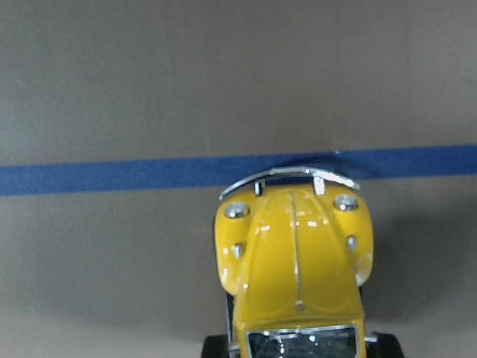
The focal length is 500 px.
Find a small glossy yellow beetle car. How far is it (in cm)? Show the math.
Position in the image: (293, 237)
Endpoints: (230, 306), (361, 306)
Apparent size = 361 - 230 = 131 px
Actual size: about 3.4 cm
Depth = focal length * actual size / apparent size = 500 * 3.4 / 131 = 13.0 cm
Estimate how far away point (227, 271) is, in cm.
14.2
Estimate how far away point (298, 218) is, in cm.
13.8
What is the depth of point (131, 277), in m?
0.17
